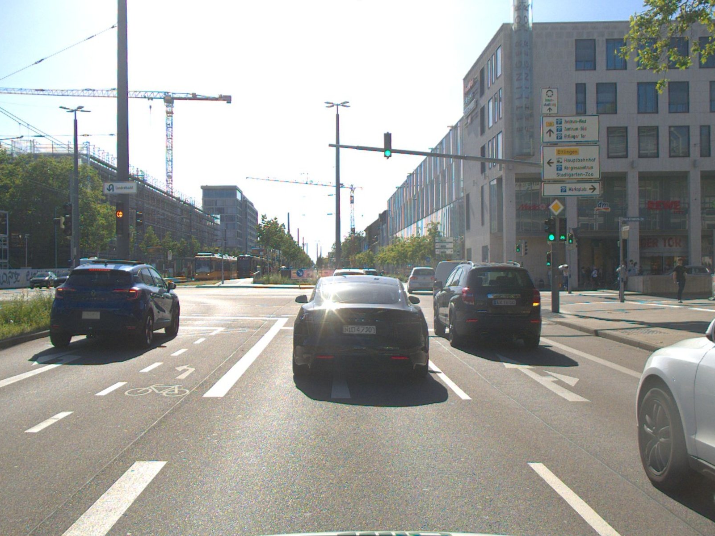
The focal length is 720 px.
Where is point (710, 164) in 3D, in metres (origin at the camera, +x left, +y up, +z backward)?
(-29.32, 8.21, -59.97)

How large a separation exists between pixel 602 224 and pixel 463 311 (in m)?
52.8

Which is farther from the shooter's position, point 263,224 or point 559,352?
point 263,224

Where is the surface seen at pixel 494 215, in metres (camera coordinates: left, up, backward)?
(-12.19, 4.46, -63.94)

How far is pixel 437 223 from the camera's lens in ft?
253

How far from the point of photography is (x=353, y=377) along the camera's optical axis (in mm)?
10238

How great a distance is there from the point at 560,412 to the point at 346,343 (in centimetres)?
285

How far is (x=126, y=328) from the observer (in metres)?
13.2

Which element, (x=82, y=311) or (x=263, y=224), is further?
(x=263, y=224)

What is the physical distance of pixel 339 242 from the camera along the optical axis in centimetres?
6110

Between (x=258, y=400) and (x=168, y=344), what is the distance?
261 inches

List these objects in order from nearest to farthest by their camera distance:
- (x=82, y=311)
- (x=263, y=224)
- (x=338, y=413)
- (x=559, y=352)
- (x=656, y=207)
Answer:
(x=338, y=413) → (x=82, y=311) → (x=559, y=352) → (x=656, y=207) → (x=263, y=224)

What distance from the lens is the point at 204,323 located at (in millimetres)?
19860

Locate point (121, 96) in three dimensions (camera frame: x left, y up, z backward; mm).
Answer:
(8246, 5709, -25208)

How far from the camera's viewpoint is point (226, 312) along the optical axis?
23990 millimetres

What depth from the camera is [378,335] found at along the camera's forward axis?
31.2 ft

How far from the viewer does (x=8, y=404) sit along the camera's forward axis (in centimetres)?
808

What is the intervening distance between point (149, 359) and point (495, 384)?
5789 mm

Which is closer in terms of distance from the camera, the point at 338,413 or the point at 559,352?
the point at 338,413

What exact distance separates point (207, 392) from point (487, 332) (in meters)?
6.72

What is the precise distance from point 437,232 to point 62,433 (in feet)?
237

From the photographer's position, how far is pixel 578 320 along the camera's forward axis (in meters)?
20.6

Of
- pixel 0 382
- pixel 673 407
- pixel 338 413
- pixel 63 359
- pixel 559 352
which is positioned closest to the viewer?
pixel 673 407
